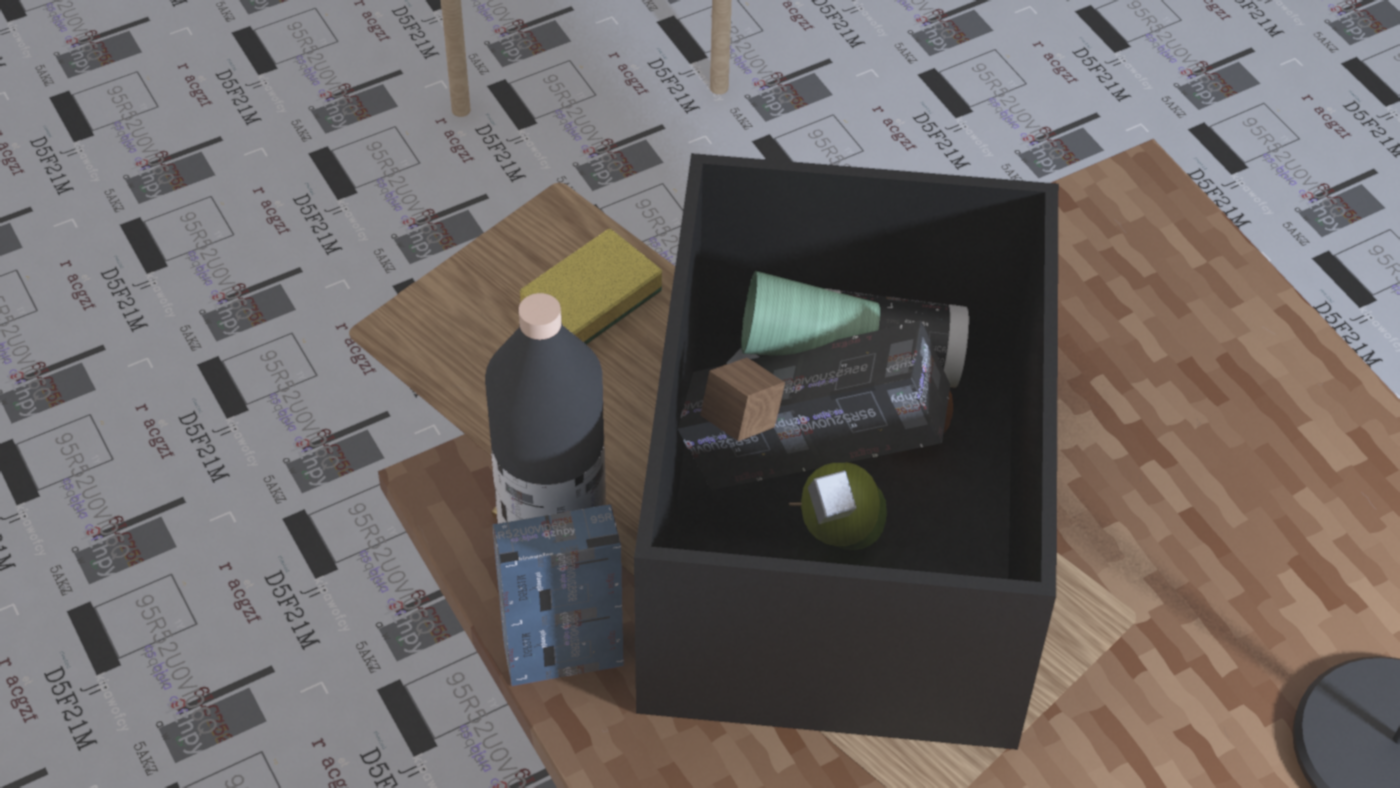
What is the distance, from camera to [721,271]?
6.509ft

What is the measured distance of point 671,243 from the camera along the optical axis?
3212 millimetres

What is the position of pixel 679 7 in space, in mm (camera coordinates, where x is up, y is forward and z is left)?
(587, 3506, 31)

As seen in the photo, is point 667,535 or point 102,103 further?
point 102,103

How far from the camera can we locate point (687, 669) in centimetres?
175.6

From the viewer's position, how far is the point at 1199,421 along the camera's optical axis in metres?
2.00

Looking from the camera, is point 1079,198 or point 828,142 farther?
point 828,142

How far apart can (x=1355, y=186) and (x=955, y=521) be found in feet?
5.25

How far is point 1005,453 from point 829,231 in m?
0.25

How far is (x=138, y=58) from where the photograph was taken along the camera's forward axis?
3.42 metres

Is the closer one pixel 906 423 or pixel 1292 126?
pixel 906 423

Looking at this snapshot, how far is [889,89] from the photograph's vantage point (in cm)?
340.5

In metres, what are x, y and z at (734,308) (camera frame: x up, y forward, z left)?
(0.075, 2.021, -0.030)

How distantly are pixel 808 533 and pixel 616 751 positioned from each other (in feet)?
0.84

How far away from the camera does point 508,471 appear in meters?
1.76

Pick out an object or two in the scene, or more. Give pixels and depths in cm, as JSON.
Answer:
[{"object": "box", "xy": [830, 408], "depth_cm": 179.7}]

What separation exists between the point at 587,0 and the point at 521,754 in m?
1.30

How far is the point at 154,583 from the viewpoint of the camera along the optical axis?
2.85 m
